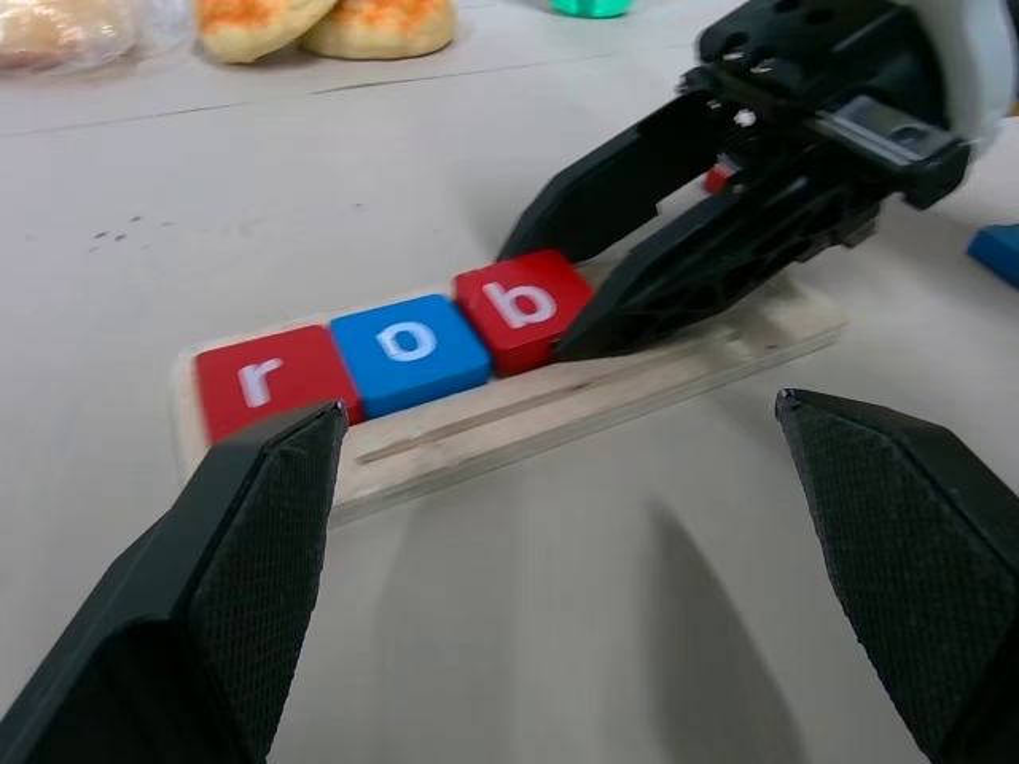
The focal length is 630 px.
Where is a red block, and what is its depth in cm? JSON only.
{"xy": [521, 301], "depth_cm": 16.1}
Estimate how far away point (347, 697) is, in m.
0.099
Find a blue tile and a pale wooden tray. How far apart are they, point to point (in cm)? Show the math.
Blue tile: pixel (411, 354), depth ≈ 15.1 cm
Pale wooden tray: pixel (405, 454), depth ≈ 13.6 cm
Difference across the image ≈ 2.2 cm
Depth difference = 15.1 - 13.6 = 1.5 cm
Straight-line distance = √(difference across the image² + depth difference²) = √(2.2² + 1.5²) = 2.7 cm
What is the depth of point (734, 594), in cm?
11.7
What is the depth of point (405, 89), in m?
0.305
